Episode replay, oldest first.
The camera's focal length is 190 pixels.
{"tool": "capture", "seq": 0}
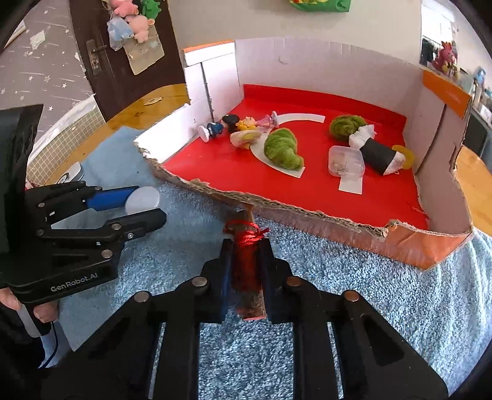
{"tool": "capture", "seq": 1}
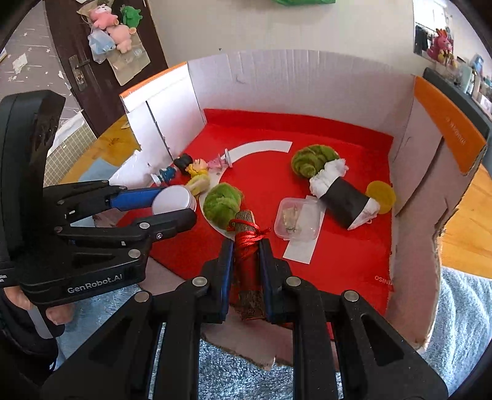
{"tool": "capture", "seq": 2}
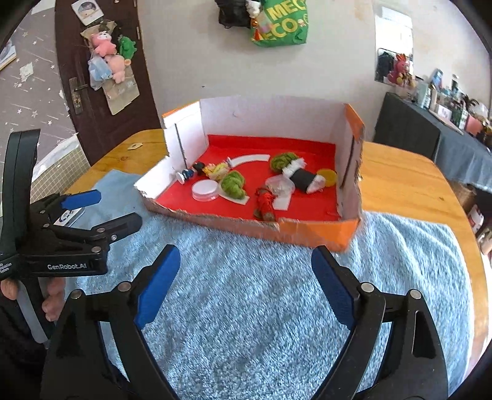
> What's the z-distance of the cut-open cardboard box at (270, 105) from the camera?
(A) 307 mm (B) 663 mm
A
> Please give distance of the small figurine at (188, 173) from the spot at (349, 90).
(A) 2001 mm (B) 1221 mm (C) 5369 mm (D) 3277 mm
B
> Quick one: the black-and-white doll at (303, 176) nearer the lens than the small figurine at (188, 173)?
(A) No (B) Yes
B
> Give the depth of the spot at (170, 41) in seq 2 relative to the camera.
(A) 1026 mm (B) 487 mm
A
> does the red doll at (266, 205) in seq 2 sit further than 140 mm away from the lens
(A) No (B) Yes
B
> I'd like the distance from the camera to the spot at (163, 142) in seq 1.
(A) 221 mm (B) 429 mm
A
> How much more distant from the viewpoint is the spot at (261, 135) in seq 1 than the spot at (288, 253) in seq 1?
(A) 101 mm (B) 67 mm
A
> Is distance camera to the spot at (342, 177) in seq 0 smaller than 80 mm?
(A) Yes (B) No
B
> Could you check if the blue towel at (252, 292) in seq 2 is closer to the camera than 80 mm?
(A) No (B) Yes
A
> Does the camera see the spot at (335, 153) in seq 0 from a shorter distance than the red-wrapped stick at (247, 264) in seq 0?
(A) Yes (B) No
B
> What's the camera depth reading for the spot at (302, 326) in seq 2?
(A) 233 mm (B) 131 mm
B
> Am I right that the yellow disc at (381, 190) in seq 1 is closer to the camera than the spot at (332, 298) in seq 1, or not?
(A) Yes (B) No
B
